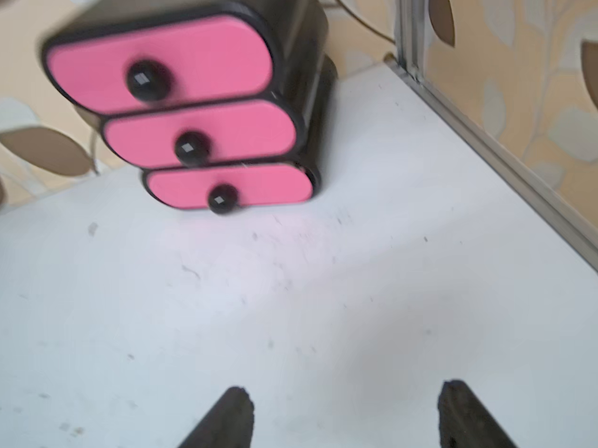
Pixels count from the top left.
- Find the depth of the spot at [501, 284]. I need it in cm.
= 24.2
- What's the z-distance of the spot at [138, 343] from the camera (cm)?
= 30.5
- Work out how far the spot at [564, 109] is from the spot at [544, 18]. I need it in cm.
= 7.6
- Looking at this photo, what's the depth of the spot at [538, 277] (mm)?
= 238
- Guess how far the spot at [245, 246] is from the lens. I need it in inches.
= 13.2
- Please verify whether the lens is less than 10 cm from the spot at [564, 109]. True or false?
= false
